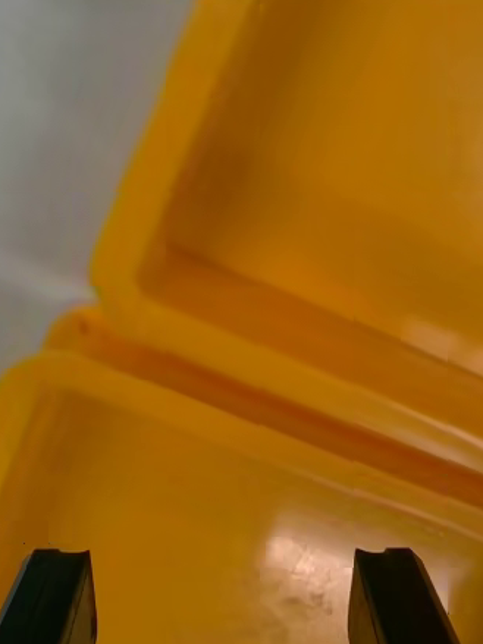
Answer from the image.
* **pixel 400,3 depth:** 0.23 meters
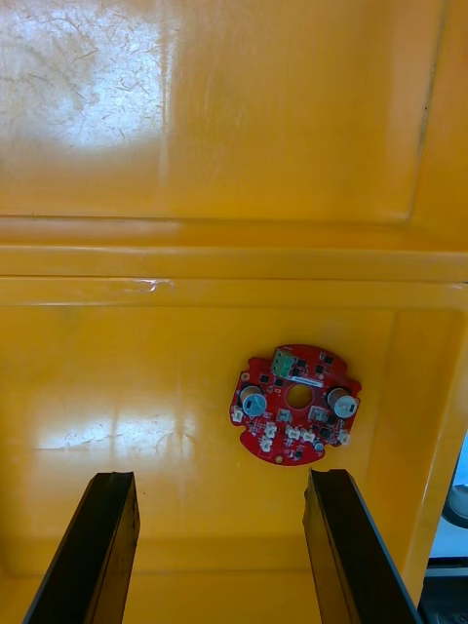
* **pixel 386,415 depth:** 0.28 meters
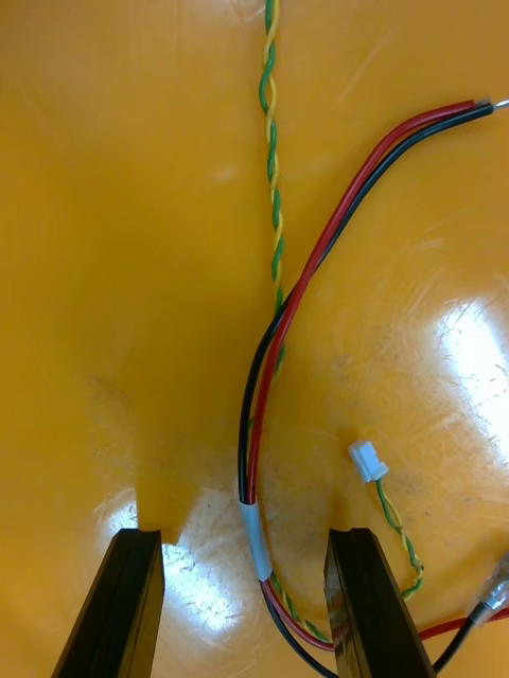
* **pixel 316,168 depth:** 0.08 meters
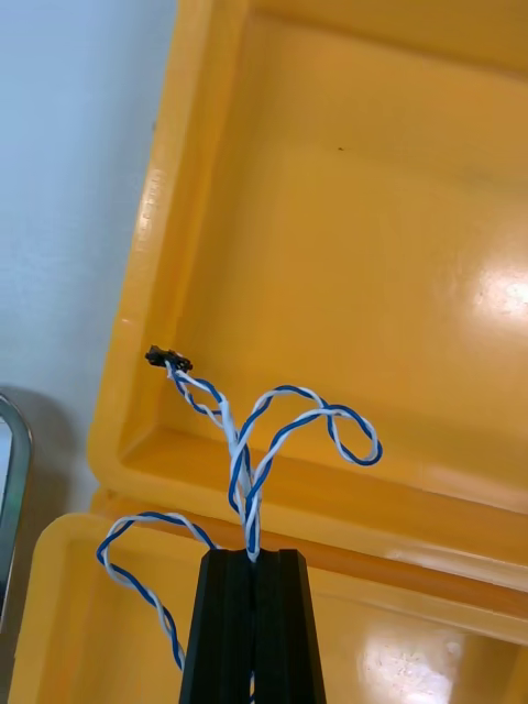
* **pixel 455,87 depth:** 0.26 meters
